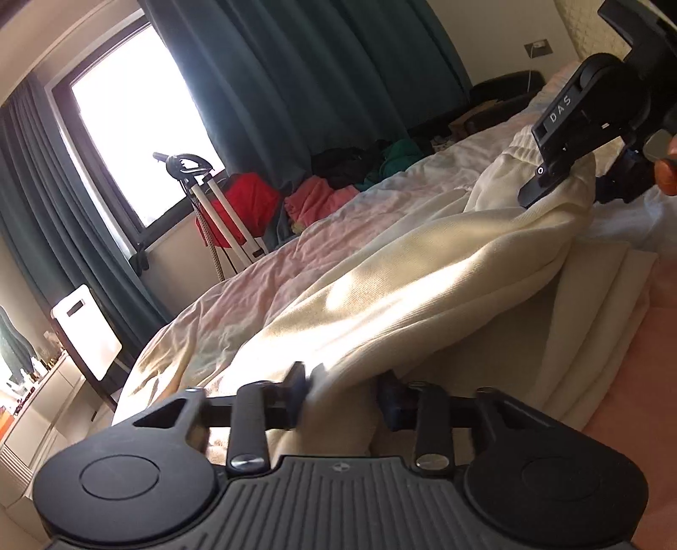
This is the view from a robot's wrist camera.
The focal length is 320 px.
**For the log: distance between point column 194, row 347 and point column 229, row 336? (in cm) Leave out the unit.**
7.9

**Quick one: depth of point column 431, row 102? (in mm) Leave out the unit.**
1662

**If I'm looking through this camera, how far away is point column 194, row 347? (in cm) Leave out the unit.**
51.0

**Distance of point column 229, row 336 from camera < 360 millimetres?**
no

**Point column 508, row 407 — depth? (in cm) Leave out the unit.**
8.3

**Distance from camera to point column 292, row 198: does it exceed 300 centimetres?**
no

